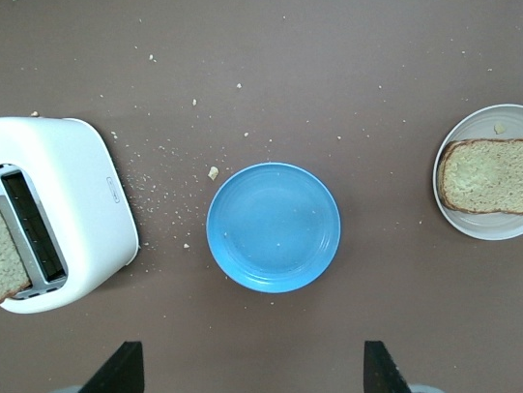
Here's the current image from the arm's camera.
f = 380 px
- If you cut the photo in half but wanted to keep the white toaster, which half would you throw away, right or left?
= right
- Which side of the image, right or left, is farther from the white toaster?
= right
